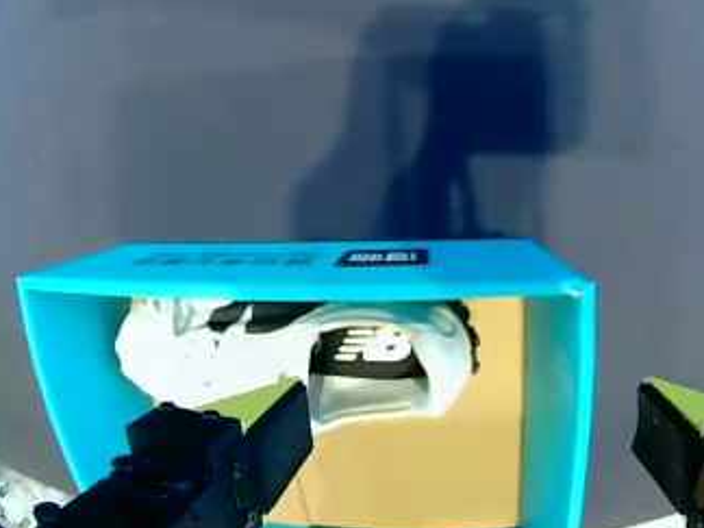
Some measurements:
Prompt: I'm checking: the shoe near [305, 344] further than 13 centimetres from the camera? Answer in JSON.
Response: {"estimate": true}

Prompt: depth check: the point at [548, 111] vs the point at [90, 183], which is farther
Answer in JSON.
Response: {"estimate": "point at [90, 183]"}

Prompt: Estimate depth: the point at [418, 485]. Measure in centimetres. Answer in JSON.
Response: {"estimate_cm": 39.5}

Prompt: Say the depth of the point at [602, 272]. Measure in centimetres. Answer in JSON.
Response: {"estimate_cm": 33.5}

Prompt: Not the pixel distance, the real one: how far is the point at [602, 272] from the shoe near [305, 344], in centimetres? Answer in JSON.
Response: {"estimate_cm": 24.3}

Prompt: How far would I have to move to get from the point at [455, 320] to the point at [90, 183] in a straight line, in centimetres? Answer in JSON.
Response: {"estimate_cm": 36.5}

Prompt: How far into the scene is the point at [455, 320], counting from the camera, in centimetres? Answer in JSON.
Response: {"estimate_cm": 27.8}

